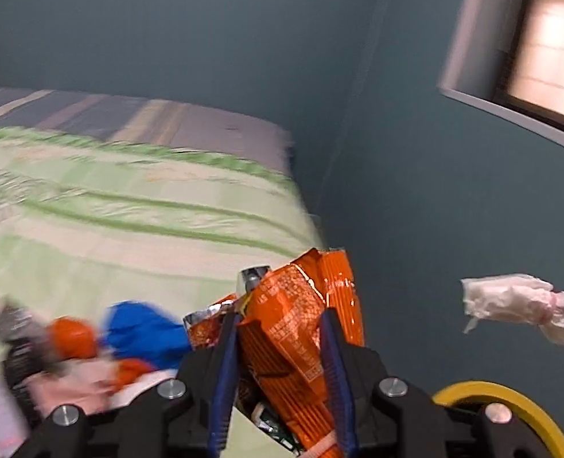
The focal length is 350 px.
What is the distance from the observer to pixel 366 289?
3.825 feet

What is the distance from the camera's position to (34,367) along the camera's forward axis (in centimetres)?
23.2

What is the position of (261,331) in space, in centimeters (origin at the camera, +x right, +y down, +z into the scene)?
(-0.7, 3.3, 11.1)

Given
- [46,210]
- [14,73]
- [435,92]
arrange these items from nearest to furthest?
[46,210] < [435,92] < [14,73]

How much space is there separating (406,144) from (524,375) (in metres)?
0.800

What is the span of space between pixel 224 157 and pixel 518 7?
1.016 m

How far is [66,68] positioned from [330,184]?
1.540 metres

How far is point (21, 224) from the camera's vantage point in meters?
0.466

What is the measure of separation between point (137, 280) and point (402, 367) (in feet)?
2.350

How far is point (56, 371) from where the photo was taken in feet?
0.876

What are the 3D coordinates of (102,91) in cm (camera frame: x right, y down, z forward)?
(-91.2, -70.6, 153.4)

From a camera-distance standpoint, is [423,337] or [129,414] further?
[423,337]

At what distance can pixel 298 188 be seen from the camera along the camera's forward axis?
188.0cm

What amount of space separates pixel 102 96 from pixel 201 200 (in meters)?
1.260

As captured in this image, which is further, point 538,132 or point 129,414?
point 538,132

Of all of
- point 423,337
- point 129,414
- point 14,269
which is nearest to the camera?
point 129,414

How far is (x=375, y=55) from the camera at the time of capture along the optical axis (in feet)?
4.748

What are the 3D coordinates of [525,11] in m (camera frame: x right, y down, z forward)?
(0.726, -0.652, 0.711)

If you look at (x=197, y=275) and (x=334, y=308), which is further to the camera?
(x=197, y=275)

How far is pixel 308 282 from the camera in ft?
0.400

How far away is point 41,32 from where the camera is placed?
4.323ft

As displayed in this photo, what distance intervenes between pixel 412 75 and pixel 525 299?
3.586 ft

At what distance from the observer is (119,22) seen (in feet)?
4.510
